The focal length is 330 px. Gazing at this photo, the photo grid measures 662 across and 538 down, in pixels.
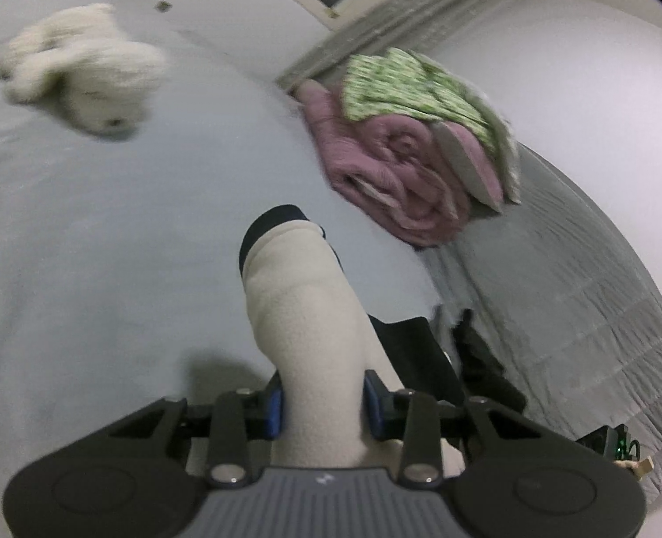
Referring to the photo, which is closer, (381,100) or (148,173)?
(148,173)

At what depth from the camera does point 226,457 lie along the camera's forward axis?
0.205 ft

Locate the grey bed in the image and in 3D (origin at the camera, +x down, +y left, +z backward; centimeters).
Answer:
(85, 262), at (-1.1, 20.2, -21.7)

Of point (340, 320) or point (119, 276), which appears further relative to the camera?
point (119, 276)

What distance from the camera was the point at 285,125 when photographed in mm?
922

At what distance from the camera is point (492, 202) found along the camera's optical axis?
1.008m

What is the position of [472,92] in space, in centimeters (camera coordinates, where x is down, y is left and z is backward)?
(-60.3, -47.2, -92.4)

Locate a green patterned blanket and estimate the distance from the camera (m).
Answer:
(416, 90), 0.901 m

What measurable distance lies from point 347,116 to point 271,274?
2.732ft

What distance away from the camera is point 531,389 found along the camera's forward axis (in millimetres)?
708

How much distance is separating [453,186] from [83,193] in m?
0.974

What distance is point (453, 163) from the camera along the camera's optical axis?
908mm

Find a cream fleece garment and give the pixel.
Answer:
(303, 314)

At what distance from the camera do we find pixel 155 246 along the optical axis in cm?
29.1

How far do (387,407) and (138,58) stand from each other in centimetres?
42.4

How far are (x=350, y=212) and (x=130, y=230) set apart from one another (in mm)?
621

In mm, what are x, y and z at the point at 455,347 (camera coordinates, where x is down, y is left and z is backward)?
(116, -191, -468)

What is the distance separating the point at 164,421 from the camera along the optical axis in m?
0.075

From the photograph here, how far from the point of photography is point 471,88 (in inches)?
36.98
